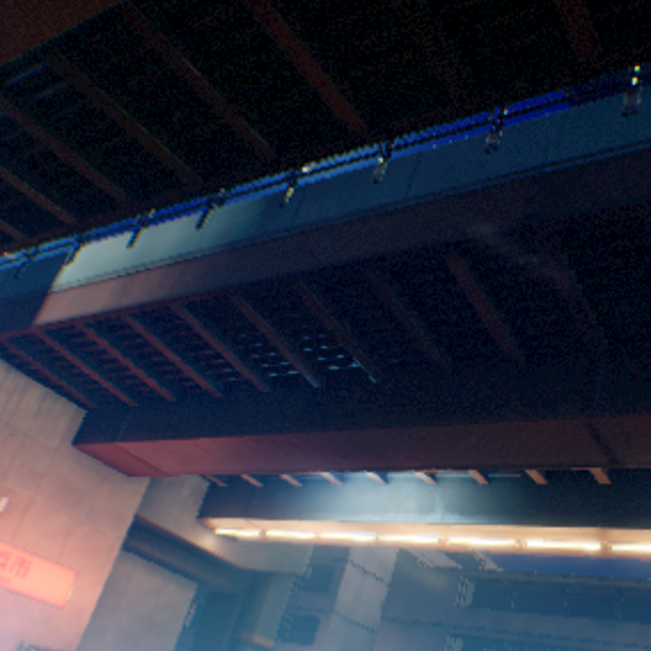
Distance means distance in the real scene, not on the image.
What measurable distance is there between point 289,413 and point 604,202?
31.3 ft

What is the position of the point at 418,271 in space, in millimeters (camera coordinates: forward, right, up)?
(13952, 1806, 939)

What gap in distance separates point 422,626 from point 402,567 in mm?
3856

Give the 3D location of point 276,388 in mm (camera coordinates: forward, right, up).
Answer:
(18826, -1125, -1687)

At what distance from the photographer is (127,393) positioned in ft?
72.6

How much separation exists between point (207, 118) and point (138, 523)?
17.2m

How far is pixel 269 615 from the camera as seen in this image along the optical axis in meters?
28.8

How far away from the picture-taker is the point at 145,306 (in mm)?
17627

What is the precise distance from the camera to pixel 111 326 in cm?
1989

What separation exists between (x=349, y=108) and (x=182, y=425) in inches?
464

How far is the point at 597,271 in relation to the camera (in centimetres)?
1221

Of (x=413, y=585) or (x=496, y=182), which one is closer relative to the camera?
(x=496, y=182)

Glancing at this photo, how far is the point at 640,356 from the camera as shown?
1282 centimetres

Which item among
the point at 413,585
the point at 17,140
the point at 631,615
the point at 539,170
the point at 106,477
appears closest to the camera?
the point at 539,170

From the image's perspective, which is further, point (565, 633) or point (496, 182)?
point (565, 633)

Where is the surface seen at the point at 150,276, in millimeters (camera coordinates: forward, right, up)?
(18282, -3861, 966)

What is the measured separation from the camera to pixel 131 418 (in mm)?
22013

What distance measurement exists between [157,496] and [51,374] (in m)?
5.48

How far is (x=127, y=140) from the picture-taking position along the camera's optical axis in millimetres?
13666

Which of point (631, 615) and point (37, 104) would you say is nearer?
point (37, 104)

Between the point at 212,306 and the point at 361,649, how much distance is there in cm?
3074

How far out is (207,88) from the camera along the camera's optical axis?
11.4 m

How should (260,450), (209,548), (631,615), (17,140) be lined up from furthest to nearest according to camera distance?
(631,615)
(209,548)
(260,450)
(17,140)
